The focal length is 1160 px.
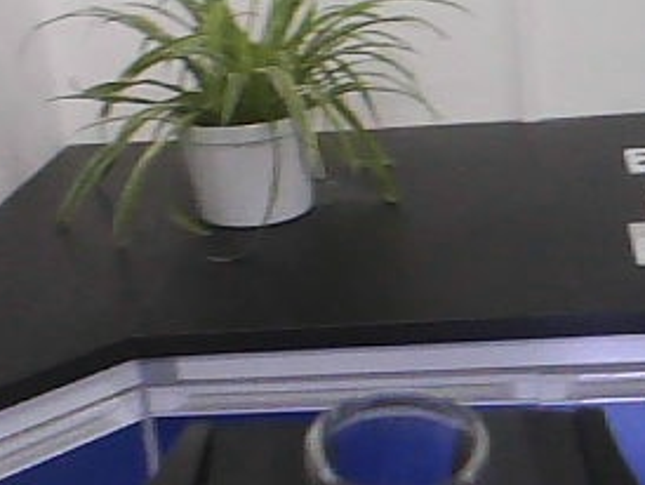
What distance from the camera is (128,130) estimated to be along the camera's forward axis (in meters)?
1.392

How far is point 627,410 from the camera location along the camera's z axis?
1.117 meters

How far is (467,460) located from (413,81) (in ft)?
5.459

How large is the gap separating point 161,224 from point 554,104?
0.656 meters

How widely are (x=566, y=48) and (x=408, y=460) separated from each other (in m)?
1.672

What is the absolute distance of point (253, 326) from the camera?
3.660ft

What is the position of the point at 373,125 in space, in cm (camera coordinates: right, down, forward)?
(7.8, -18.0, 178.4)

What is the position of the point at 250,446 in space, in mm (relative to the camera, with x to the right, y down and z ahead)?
(-6, 19, 107)

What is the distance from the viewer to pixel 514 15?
169.8 cm

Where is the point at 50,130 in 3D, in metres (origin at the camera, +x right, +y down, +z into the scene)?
(-0.410, -0.169, 1.781)

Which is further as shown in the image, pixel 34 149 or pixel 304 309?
pixel 34 149

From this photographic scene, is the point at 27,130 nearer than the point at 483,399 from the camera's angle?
No

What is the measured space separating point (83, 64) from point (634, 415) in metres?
1.038

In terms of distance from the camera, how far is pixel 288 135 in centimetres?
135.1

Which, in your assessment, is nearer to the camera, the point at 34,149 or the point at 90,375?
the point at 90,375

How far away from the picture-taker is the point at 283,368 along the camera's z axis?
1125 millimetres

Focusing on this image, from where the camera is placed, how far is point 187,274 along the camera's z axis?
1263 millimetres

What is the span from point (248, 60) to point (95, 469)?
0.485 m

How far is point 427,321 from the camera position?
1.088 meters

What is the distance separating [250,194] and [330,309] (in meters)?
0.275

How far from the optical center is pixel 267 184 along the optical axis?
4.466ft
